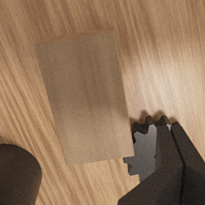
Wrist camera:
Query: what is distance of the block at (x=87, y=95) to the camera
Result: About 13.6 cm.
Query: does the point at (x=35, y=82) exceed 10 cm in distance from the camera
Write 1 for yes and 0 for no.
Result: 1
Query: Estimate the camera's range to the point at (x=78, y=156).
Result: About 14.8 cm.
